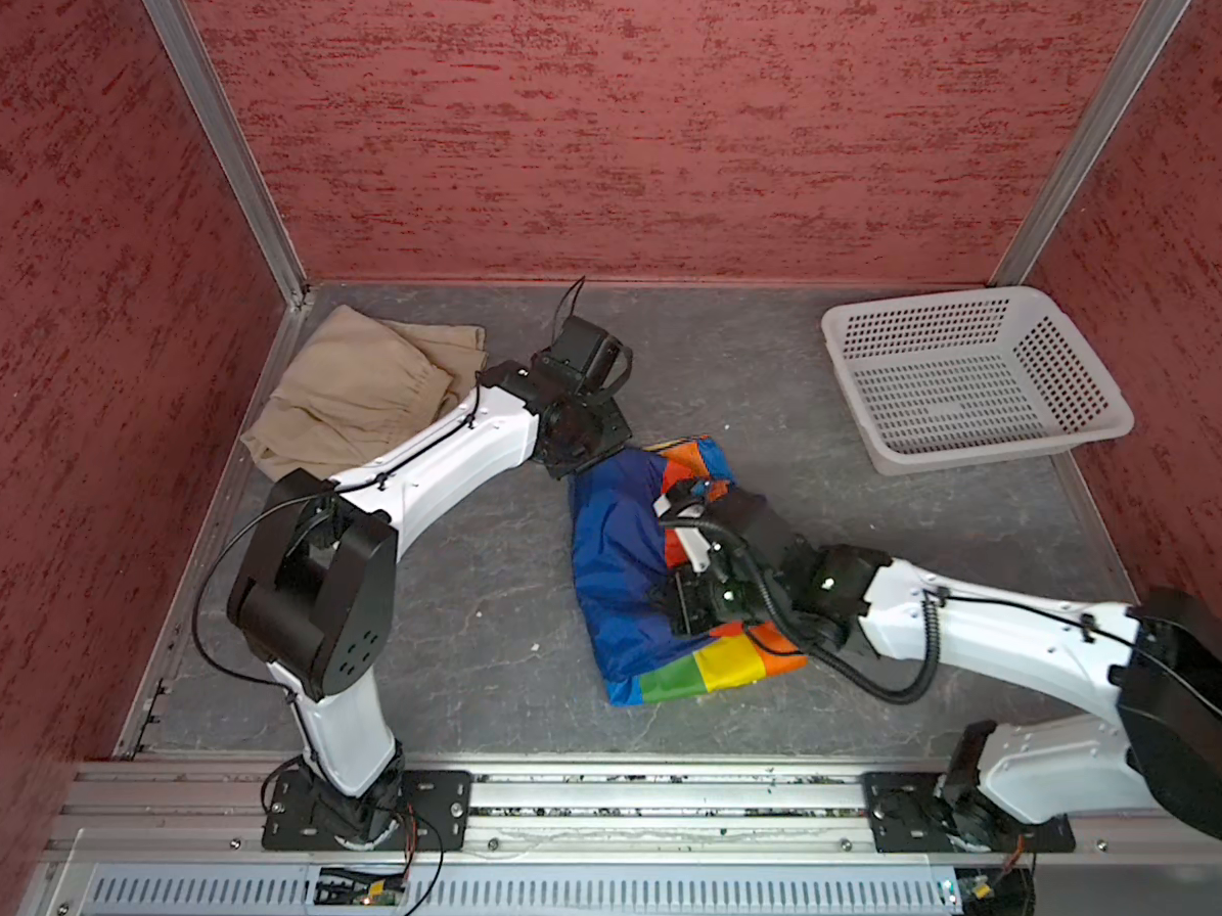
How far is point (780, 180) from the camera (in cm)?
110.6
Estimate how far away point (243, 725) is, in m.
0.805
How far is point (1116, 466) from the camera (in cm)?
100.8
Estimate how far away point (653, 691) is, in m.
0.797
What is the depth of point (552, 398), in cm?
64.4
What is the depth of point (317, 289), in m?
1.248
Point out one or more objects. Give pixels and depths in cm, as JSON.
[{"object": "white slotted cable duct", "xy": [930, 887], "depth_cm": 71.8}]
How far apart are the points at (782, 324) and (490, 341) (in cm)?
47.1
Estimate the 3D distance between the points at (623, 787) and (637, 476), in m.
0.338
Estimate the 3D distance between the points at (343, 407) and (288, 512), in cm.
57.0
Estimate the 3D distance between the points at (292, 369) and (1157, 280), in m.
1.172
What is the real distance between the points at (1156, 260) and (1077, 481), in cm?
33.7
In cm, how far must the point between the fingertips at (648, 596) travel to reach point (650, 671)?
7.9
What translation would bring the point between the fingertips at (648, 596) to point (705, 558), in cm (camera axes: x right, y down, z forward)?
5.4, -6.0, -6.6
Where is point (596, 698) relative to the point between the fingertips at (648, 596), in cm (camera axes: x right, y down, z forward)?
-5.8, 11.8, 1.2
